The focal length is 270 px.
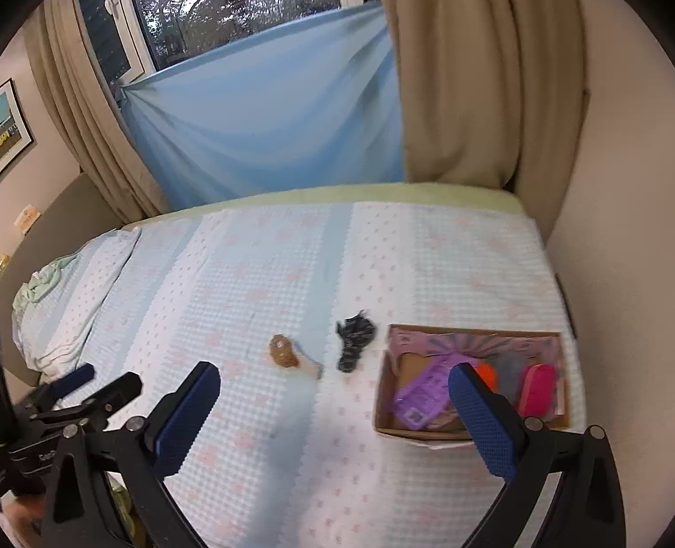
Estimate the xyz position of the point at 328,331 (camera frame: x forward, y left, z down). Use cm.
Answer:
(51.1, 1.7, 11.0)

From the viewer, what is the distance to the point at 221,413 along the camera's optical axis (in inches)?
17.01

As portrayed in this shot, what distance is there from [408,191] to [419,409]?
58.8 cm

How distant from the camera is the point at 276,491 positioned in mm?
329

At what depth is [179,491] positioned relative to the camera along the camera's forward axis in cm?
32.2

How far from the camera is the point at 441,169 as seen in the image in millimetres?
727

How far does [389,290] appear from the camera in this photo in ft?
1.77

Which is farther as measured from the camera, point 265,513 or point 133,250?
point 133,250

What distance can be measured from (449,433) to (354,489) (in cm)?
17.8

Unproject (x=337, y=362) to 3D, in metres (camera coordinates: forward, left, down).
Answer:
(0.455, -0.001, 0.155)

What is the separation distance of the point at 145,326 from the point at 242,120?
2.506ft

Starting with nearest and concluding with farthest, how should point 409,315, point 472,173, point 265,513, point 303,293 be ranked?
1. point 265,513
2. point 409,315
3. point 303,293
4. point 472,173

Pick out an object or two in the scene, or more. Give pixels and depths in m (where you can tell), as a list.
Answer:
- pale handle (309, 368): 0.461 m
- cardboard box (383, 409): 0.340 m
- wall (618, 251)
- black scrunchie (355, 338): 0.466 m
- purple packet (420, 395): 0.367 m
- pink pouch (537, 390): 0.293 m

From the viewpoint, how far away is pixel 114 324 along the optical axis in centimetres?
63.1

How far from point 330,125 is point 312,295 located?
0.62 m

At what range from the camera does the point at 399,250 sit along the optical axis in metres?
0.60

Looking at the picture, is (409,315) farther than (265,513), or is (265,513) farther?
(409,315)

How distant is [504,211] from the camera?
61.7 centimetres
